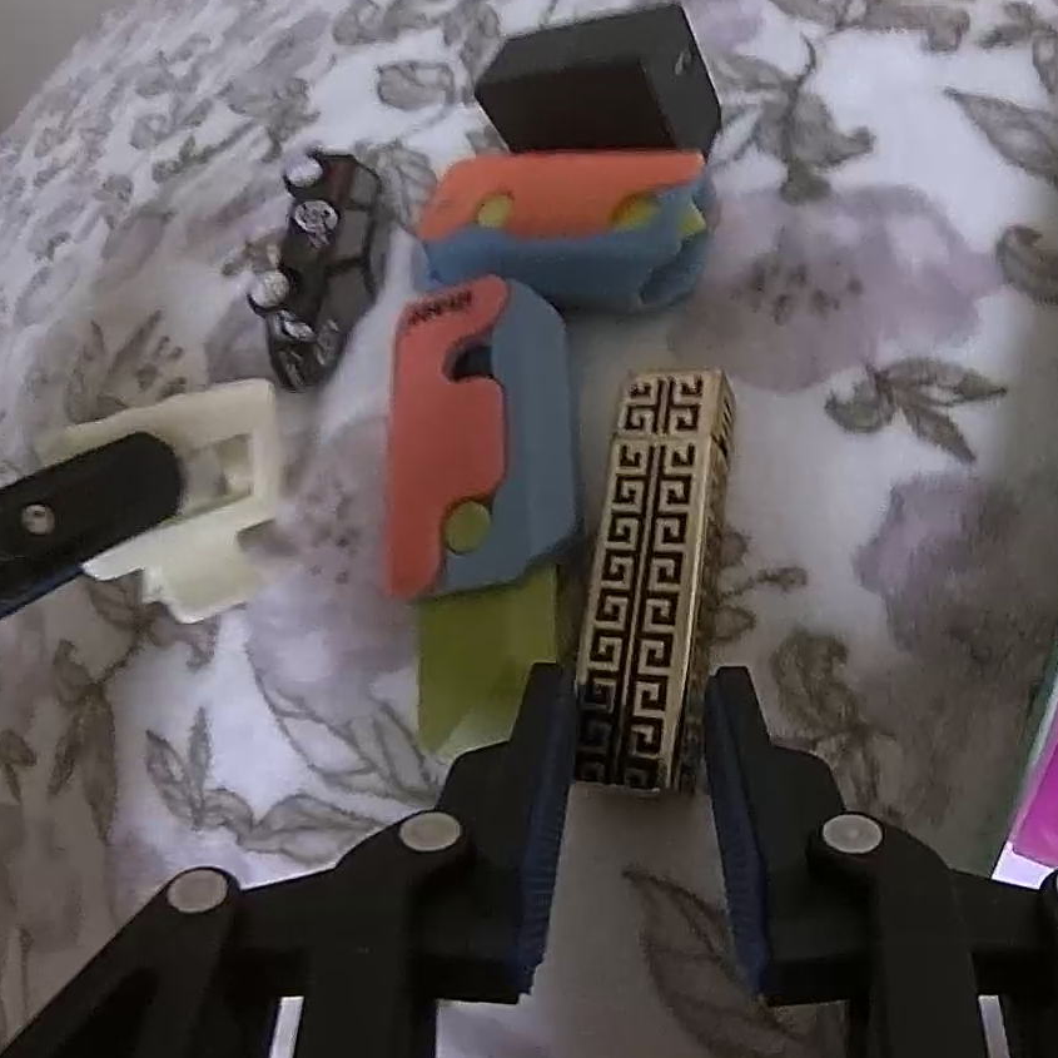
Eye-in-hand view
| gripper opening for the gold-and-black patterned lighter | 0.023 metres |
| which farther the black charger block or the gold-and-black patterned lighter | The black charger block |
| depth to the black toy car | 0.178 metres |
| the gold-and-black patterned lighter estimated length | 0.078 metres |
